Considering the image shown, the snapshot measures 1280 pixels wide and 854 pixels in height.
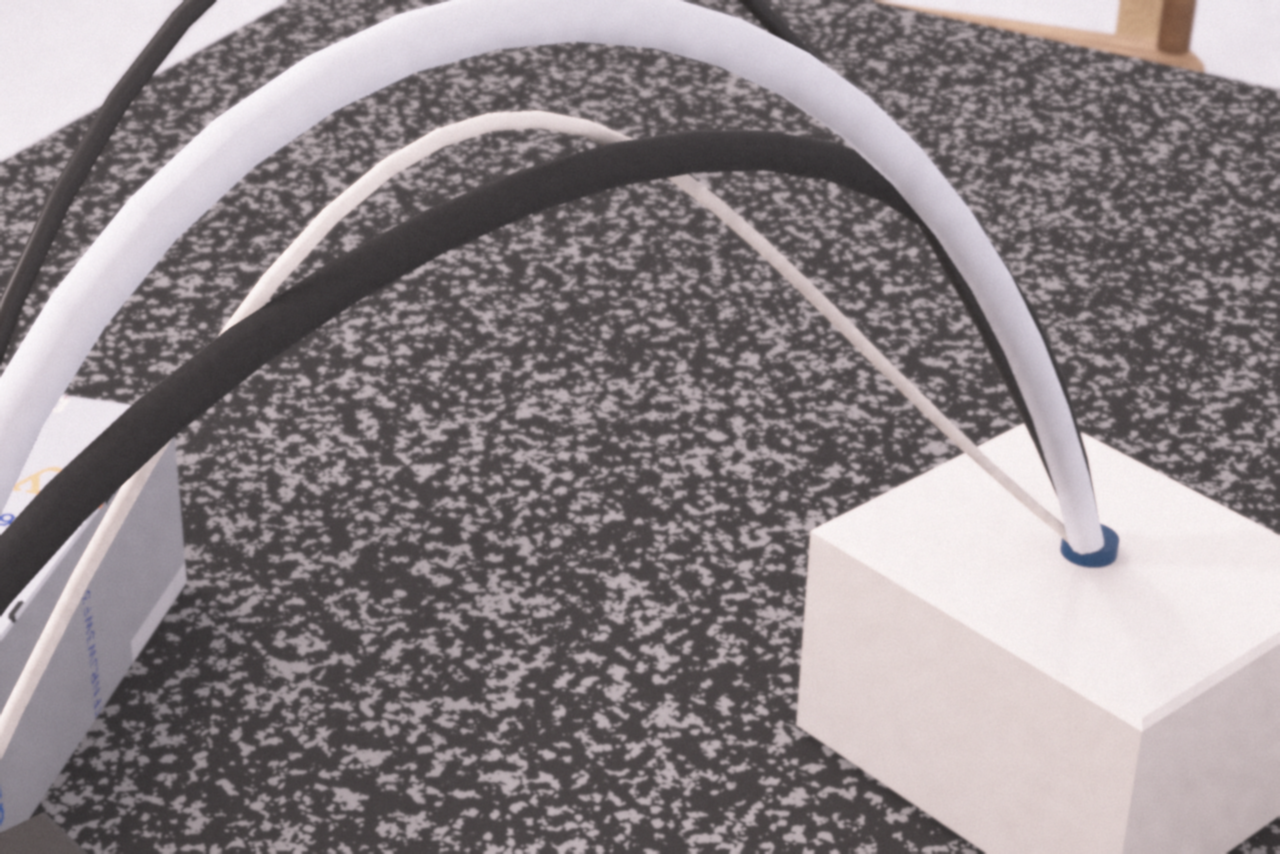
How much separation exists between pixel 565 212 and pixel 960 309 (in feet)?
0.56

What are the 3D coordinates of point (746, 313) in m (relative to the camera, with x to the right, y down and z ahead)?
(0.040, -0.043, 0.965)

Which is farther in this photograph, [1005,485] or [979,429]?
[979,429]

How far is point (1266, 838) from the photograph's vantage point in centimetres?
71.3

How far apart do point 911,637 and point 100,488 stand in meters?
0.33

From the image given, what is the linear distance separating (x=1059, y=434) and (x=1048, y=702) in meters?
0.07

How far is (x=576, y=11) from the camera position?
0.41m

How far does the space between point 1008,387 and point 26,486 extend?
0.933 ft

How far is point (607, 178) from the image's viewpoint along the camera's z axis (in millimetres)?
492

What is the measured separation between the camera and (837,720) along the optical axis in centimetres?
73.2

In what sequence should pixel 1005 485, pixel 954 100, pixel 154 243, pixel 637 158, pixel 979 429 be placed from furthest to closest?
1. pixel 954 100
2. pixel 979 429
3. pixel 1005 485
4. pixel 637 158
5. pixel 154 243

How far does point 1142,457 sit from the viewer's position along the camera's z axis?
0.88 m

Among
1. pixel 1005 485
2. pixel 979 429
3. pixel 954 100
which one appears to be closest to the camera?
pixel 1005 485

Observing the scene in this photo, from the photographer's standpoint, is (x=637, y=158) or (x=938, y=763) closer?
(x=637, y=158)

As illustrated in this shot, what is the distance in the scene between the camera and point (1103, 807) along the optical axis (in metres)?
0.66

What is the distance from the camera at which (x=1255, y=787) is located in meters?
0.70

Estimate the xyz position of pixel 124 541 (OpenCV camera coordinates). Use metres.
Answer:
(-0.152, 0.034, 0.747)

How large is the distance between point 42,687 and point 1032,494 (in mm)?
284

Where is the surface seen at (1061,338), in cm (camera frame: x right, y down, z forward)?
(15.8, -3.3, 95.5)

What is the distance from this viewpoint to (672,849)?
702 mm

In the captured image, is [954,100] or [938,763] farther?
[954,100]

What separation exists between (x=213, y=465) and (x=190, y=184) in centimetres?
49.4

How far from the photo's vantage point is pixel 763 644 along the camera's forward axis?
785 millimetres
